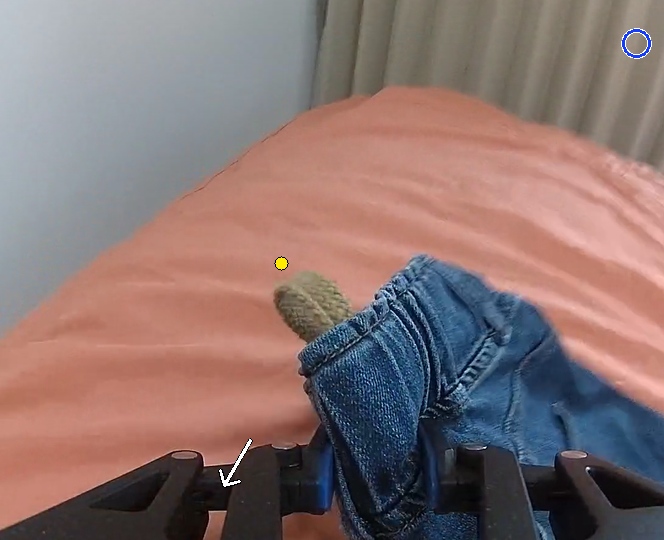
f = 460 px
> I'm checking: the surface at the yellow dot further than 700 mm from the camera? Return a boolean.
False
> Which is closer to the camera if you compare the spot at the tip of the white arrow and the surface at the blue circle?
The spot at the tip of the white arrow
